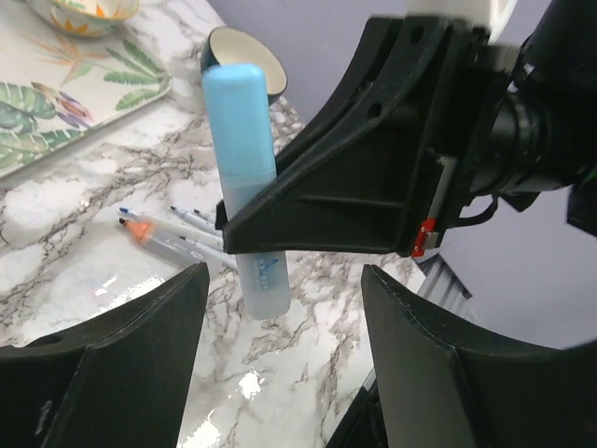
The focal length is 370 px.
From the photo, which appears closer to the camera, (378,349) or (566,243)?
(378,349)

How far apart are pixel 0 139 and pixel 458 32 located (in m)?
0.355

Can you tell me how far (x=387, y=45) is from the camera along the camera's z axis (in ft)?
0.514

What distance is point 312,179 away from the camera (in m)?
0.153

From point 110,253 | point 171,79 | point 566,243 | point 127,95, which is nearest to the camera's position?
point 110,253

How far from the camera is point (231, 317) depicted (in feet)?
1.173

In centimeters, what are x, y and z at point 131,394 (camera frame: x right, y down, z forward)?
(-3.9, 3.8, 8.3)

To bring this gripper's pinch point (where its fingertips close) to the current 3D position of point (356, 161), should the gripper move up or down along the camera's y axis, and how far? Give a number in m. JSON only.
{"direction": "up", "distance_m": 0.048}

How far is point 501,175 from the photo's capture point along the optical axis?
0.178 meters

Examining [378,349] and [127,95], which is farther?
[127,95]

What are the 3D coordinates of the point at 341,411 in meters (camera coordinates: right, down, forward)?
(0.043, 0.190, 0.378)

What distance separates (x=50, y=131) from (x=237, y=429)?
317 millimetres

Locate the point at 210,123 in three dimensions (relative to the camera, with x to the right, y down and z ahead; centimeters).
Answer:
(-3.5, -4.0, 13.9)

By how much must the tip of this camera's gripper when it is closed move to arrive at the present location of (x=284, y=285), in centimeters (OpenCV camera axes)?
(-0.2, 0.9, 3.0)

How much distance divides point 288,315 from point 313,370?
0.206ft

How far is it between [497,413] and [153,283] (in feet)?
1.049

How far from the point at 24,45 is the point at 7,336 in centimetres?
28.5

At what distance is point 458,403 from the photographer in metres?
0.061

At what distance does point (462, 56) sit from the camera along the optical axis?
0.457 ft

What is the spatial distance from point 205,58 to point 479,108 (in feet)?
1.280

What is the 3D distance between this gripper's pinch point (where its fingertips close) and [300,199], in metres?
0.032

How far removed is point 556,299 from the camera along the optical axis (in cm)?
54.2

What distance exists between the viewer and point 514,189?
19.3 cm

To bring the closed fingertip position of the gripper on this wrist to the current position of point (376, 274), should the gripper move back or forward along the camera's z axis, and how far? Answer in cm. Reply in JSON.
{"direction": "back", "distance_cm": 2.0}

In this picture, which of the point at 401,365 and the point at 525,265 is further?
the point at 525,265

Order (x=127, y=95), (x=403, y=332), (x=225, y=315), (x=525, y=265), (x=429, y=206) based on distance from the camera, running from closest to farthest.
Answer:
(x=403, y=332), (x=429, y=206), (x=225, y=315), (x=127, y=95), (x=525, y=265)

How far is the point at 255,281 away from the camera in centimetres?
17.2
